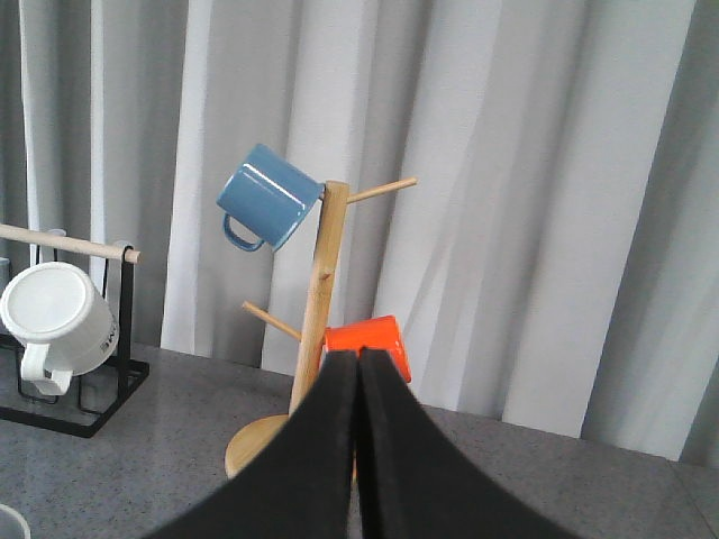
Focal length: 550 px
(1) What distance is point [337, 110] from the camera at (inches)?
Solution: 23.9 in.
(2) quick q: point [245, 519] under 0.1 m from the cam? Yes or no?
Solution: Yes.
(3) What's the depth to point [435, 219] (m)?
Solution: 0.623 m.
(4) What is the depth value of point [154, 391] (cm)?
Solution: 63.7 cm.
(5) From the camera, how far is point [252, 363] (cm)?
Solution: 74.1 cm.
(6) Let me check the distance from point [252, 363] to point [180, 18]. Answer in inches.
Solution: 17.0 in.
